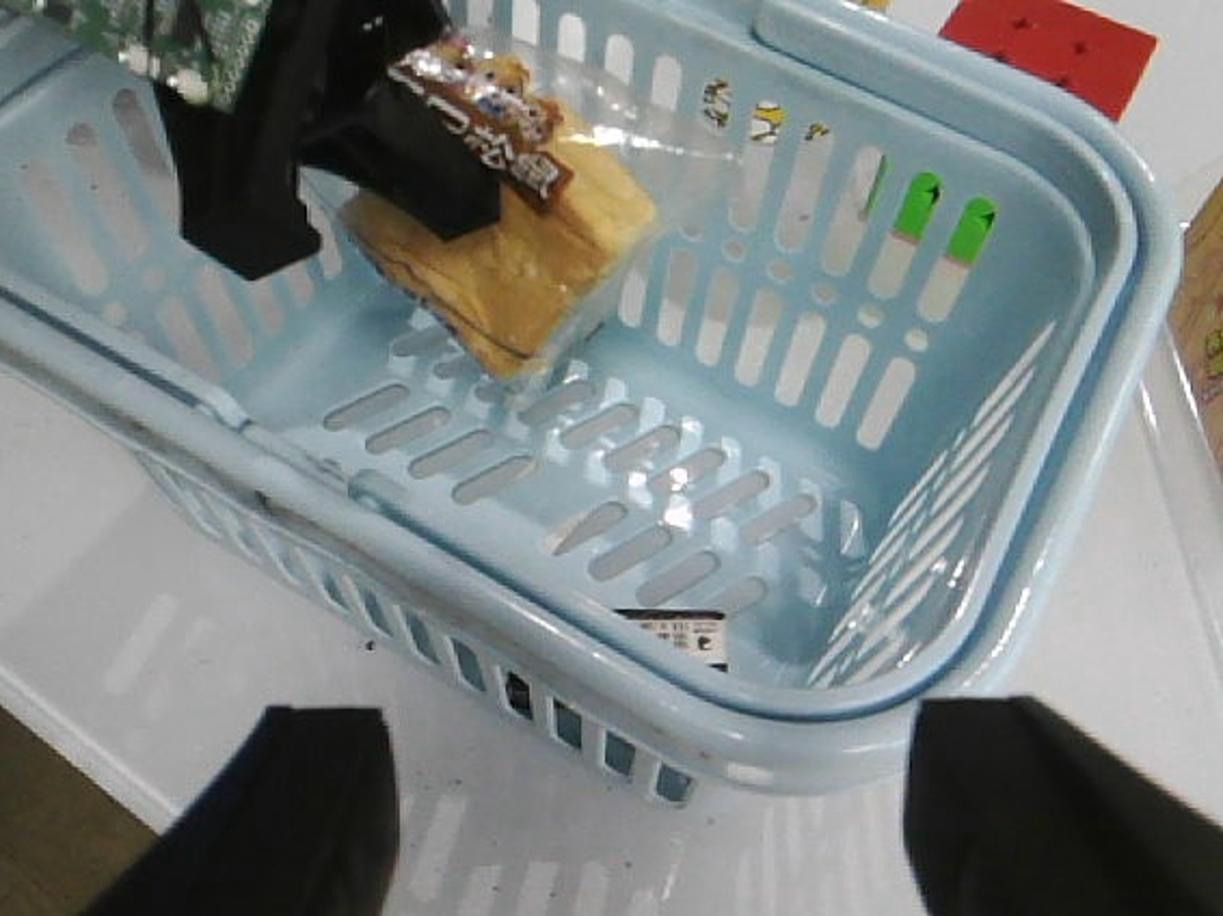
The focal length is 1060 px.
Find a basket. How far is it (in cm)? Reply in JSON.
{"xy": [830, 433], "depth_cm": 44.4}
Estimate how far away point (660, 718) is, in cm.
21.0
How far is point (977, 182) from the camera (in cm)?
33.1
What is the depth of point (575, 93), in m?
0.330
